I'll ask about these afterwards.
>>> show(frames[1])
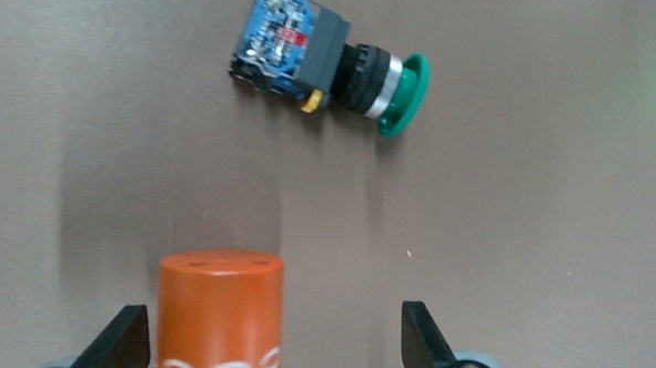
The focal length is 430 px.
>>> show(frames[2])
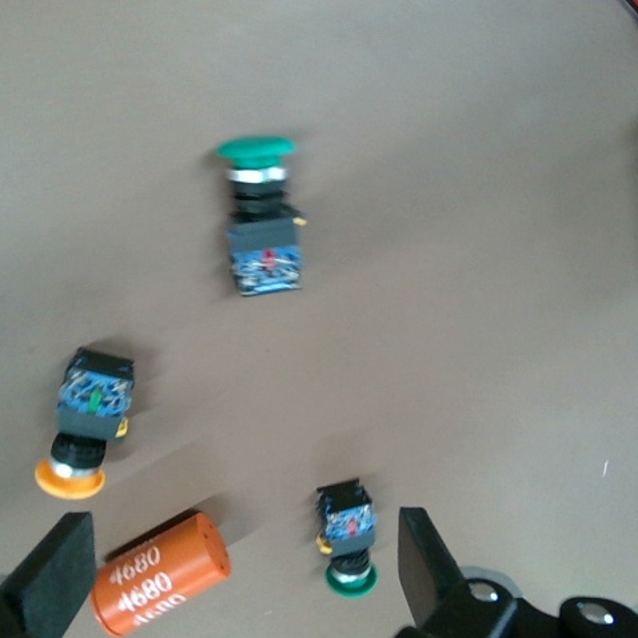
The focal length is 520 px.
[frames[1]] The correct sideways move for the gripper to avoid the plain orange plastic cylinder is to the right.
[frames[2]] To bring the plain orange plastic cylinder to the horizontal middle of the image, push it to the right.
